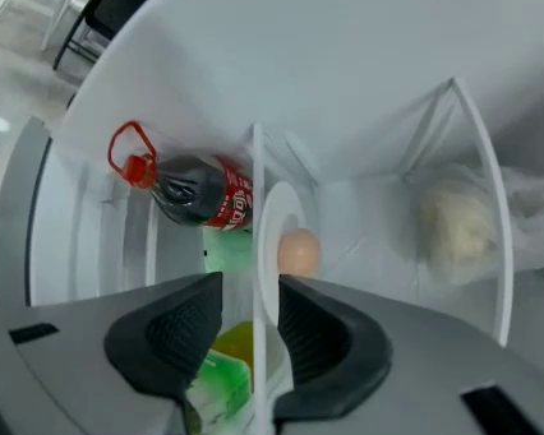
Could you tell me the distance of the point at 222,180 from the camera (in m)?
0.238

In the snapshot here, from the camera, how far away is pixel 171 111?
157 millimetres

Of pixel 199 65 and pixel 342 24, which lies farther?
pixel 199 65

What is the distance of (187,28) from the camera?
0.079 metres

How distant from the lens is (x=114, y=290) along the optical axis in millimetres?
256

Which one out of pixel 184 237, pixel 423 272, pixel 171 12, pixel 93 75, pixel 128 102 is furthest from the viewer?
pixel 423 272

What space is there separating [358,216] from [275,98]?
33.9 centimetres

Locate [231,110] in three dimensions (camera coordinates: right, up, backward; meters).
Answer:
(-0.039, 0.104, -0.166)

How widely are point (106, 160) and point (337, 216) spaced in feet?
1.505

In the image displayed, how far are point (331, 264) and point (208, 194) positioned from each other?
32.3cm

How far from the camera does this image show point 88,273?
24.9 centimetres

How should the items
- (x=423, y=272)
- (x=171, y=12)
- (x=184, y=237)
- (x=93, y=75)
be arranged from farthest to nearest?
(x=423, y=272) > (x=184, y=237) > (x=93, y=75) > (x=171, y=12)

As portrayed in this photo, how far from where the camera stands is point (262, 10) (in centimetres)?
7.4

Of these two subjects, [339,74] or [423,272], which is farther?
[423,272]

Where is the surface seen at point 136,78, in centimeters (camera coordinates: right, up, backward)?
(-11.3, 11.2, -11.1)

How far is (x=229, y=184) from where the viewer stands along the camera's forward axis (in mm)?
246

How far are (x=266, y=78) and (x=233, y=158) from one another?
14.0cm

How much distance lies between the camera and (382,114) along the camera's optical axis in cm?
17.6

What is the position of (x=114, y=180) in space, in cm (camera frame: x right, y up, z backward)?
(-26.0, 5.3, -25.7)

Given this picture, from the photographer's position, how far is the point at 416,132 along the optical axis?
0.208 meters

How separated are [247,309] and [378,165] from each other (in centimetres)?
38.9

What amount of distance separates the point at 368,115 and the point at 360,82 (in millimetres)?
54

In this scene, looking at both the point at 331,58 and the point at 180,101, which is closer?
the point at 331,58
